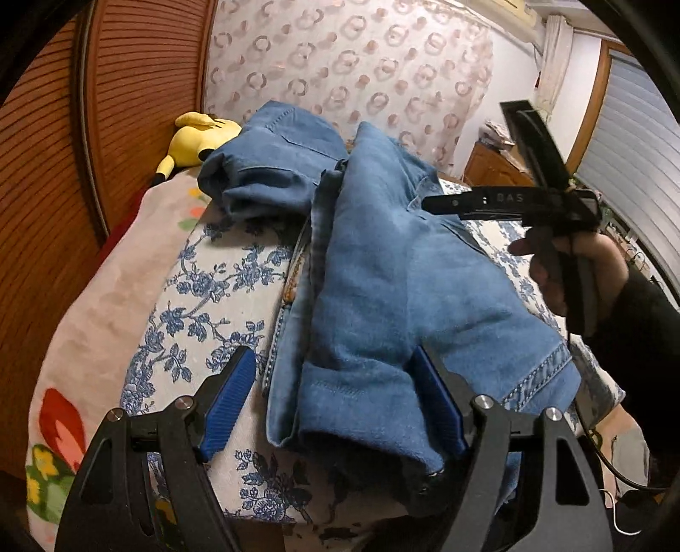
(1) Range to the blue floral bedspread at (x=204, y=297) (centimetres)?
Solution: 16.5 centimetres
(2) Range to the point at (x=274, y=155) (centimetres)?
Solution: 22.5 centimetres
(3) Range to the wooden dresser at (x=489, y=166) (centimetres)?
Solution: 173.3 centimetres
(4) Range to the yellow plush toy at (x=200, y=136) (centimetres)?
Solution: 69.7 centimetres
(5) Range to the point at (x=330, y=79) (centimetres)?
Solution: 149.5 centimetres
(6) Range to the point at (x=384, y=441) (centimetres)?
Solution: 7.5 centimetres
